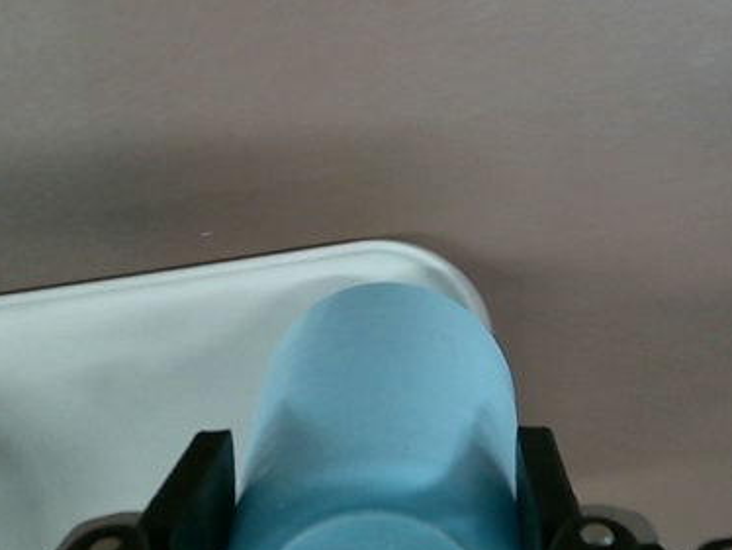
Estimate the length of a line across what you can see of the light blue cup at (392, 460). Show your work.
Physical size ≈ 5.2 cm
Opposite edges: (247, 460), (517, 460)
Apparent size = 517 − 247 = 270 px
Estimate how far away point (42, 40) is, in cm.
22.5
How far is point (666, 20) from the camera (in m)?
0.234
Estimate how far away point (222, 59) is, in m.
0.229
